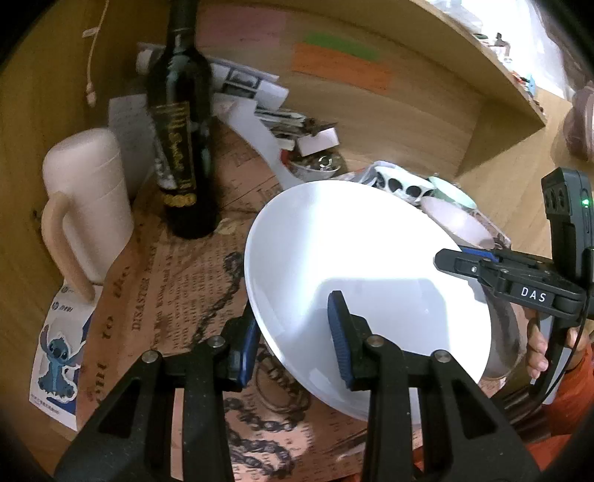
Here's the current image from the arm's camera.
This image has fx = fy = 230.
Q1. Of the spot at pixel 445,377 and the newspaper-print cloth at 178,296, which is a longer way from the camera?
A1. The newspaper-print cloth at 178,296.

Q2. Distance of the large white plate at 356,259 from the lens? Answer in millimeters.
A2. Around 168 millimeters.

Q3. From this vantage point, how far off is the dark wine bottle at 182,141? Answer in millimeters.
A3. Around 181 millimeters.

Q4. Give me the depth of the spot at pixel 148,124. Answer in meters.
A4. Around 0.215 meters.

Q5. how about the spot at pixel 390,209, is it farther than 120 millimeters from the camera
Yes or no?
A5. Yes.

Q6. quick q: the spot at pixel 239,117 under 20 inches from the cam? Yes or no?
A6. Yes.

